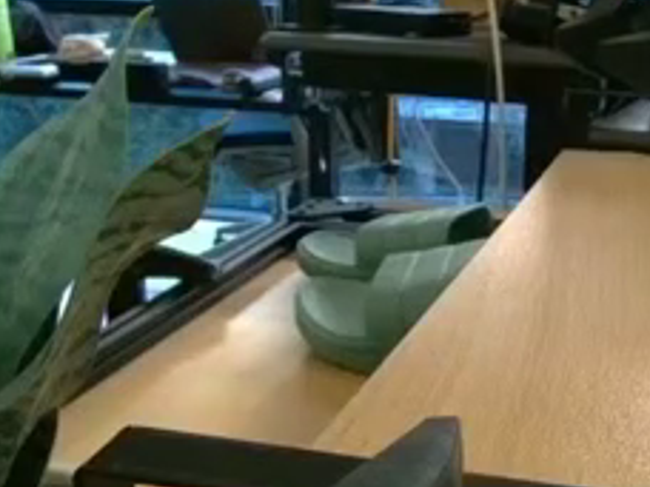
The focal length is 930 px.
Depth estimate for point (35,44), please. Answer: Roughly 241.3 cm
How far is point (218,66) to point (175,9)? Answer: Roughly 21.9 cm
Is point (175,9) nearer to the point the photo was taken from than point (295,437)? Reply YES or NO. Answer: NO
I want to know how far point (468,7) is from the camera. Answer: Roughly 119.4 cm
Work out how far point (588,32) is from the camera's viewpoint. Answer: Roughly 55.7 cm
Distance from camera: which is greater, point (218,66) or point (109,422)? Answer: Point (218,66)
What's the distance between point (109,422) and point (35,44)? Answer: Roughly 205.0 cm
